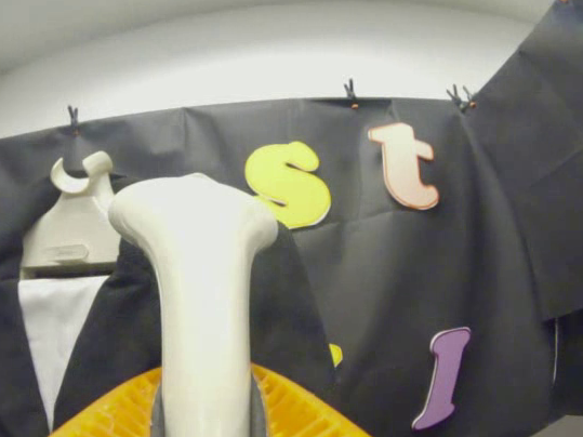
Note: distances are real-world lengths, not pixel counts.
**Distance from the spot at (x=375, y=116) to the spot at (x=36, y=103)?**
Around 1.787 metres

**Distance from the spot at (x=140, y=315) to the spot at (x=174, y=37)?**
Around 1.978 metres

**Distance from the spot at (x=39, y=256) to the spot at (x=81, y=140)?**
Around 0.740 metres

